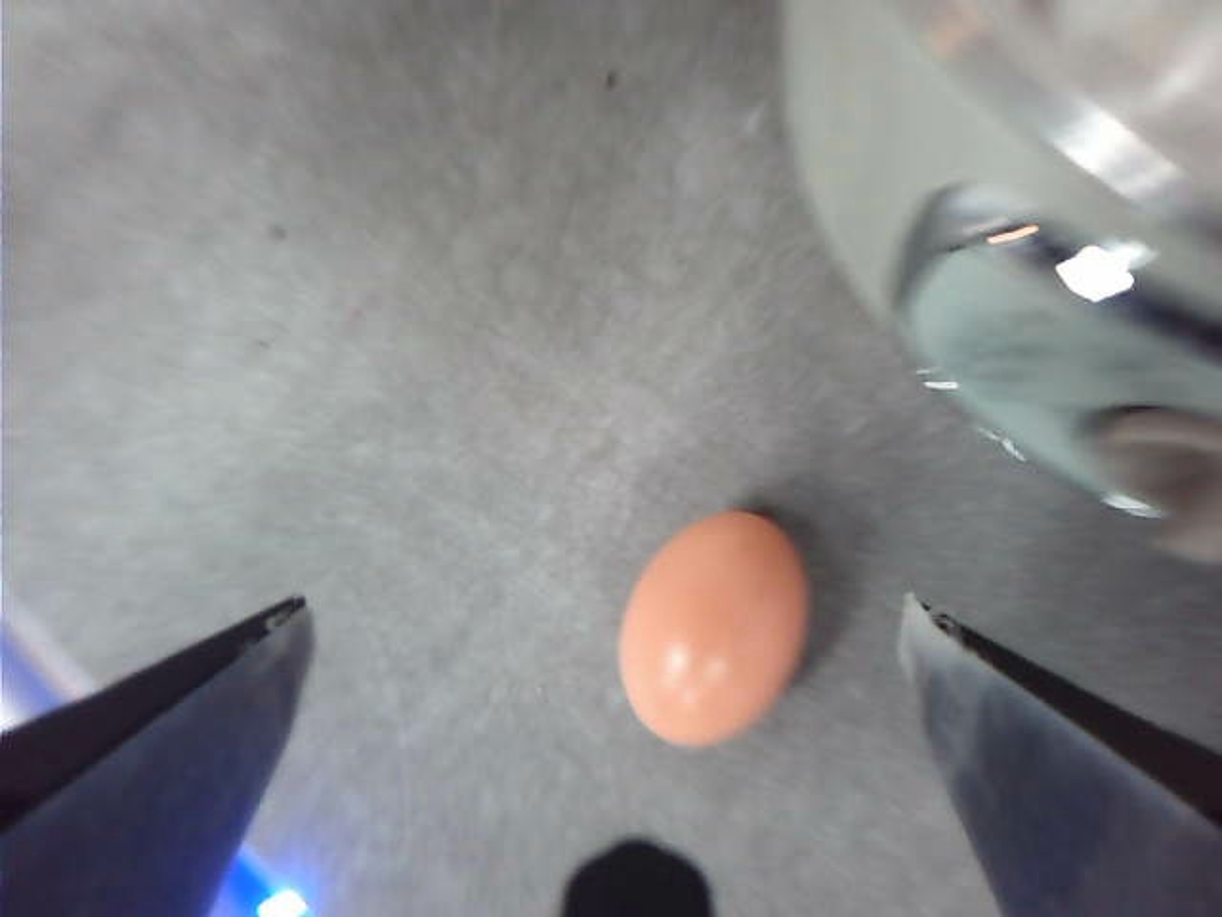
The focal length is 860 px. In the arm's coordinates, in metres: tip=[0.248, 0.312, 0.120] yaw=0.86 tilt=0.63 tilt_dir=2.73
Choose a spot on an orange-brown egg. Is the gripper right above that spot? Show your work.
Orange-brown egg: at (716, 629)
Going straight down, the gripper lands at: (689, 635)
Gap right in the image ≈ 0.006 m
Gap up in the image ≈ 0.000 m
Image right, in the arm's axes = (cos(yaw), sin(yaw)) = (cos(0.86), sin(0.86)) = (0.652, 0.758)
Image up, in the arm's axes = (-sin(yaw), cos(yaw)) = (-0.758, 0.652)
Move = gap right × image right + gap up × image up = 0.006 × (0.652, 0.758) + 0.000 × (-0.758, 0.652) = (0.004, 0.005) m
Goal = tip + move = (0.248, 0.312) + (0.004, 0.005) = (0.252, 0.317) m
Length of the move = √(0.004² + 0.005²) = 0.006 m
Lined up (within 0.02 m)? 0.006 < 0.02, so yes
